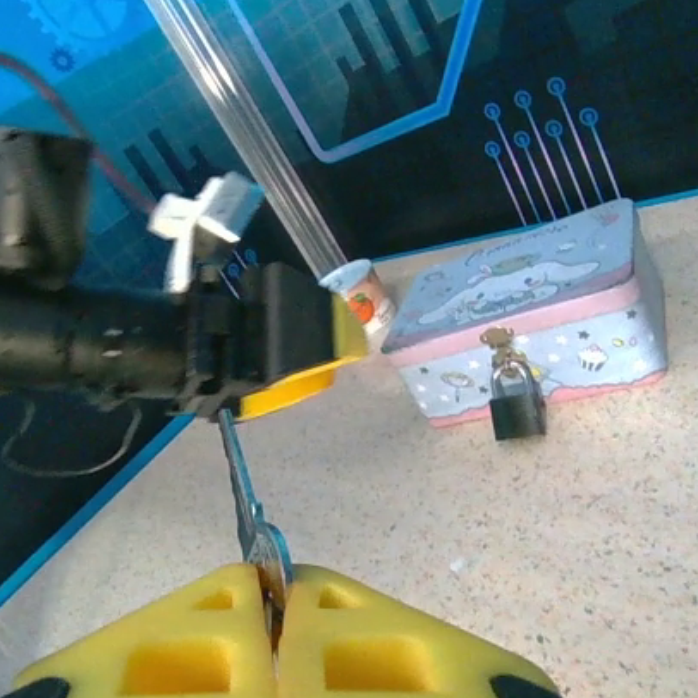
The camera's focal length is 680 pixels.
Which side edge of the image, right or left, would the dark padlock reach if pushed sideways along the longest route out? Answer: left
Reading the camera's view from left to right, is the gripper reached before the dark padlock? Answer: yes
